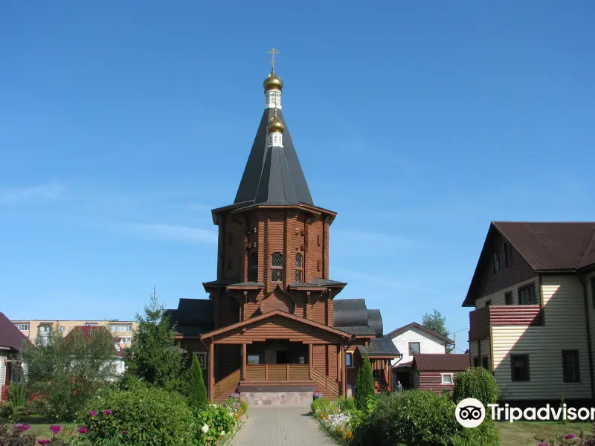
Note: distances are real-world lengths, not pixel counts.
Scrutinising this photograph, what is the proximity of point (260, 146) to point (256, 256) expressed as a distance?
7808 mm

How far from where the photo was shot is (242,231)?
124 ft

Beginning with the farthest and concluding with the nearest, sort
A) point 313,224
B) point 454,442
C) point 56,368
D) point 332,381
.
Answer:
point 313,224 → point 332,381 → point 56,368 → point 454,442

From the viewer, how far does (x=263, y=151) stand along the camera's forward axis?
40192 mm

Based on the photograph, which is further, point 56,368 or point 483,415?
point 56,368

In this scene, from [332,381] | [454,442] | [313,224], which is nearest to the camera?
[454,442]

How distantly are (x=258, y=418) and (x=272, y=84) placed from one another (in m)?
24.2

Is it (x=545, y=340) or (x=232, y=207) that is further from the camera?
(x=232, y=207)

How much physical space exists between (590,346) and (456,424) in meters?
16.4

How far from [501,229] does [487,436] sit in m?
18.1

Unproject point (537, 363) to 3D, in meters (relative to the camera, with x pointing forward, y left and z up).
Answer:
(25.25, -9.24, -5.40)

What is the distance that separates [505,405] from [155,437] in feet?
52.9

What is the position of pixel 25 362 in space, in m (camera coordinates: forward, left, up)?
(26.65, 11.19, -5.74)

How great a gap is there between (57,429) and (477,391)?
14343 mm

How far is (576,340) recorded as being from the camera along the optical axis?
2540cm

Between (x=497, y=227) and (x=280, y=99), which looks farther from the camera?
(x=280, y=99)

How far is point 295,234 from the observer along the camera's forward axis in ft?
119

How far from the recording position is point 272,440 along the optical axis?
57.7 ft

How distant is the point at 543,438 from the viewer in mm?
16626

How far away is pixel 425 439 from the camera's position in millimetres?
11363

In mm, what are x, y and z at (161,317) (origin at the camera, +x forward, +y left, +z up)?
(23569, 4956, -3415)

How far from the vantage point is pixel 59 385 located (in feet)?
76.0

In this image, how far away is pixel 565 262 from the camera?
25770mm
